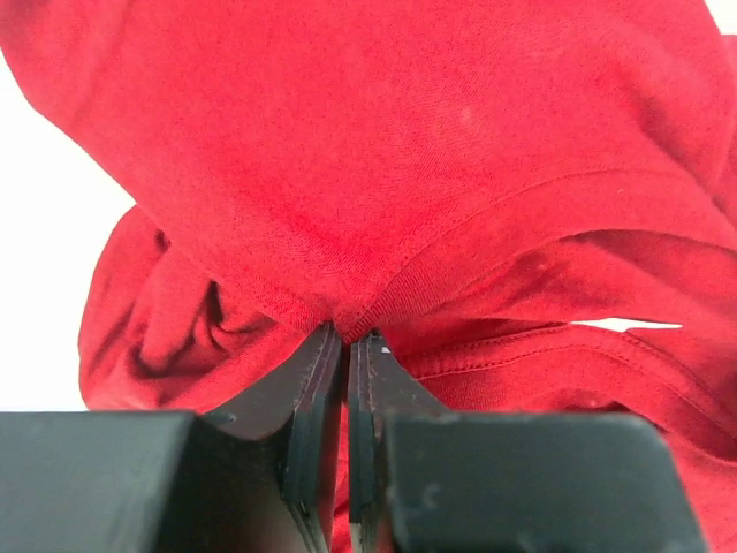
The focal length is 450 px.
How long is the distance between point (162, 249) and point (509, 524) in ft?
0.543

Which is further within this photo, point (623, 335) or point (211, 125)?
point (623, 335)

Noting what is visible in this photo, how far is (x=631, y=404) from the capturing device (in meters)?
0.174

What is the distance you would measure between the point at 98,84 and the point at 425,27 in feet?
0.357

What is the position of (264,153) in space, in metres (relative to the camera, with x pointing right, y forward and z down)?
(-0.032, 0.145, -0.042)

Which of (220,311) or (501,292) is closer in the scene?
(501,292)

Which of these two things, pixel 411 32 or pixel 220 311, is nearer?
pixel 411 32

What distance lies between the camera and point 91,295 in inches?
6.82

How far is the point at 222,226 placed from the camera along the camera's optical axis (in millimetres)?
145

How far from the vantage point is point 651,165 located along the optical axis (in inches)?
5.79

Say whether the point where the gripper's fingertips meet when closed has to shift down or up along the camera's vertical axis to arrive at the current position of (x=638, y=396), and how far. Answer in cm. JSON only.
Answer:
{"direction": "down", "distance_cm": 2.7}

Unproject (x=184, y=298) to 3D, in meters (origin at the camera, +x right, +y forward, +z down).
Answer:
(-0.065, 0.162, 0.005)

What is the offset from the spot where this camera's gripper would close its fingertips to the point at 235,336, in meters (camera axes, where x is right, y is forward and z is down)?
(-0.042, 0.018, 0.003)

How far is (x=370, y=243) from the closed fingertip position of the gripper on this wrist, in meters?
0.032

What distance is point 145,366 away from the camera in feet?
0.553

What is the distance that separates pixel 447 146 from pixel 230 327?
3.90 inches

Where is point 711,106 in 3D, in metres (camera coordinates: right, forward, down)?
(0.116, 0.149, -0.059)

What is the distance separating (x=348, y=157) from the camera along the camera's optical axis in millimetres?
141

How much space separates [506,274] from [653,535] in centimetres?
12.2

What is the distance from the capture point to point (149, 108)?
149 millimetres

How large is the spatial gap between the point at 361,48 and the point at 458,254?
70mm

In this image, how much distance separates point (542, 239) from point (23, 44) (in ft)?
0.579

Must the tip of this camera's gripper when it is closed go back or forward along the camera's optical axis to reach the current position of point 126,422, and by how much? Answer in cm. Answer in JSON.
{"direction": "back", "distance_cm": 11.6}

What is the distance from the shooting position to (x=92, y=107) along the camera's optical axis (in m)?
0.151

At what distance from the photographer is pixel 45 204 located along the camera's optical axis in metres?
0.169
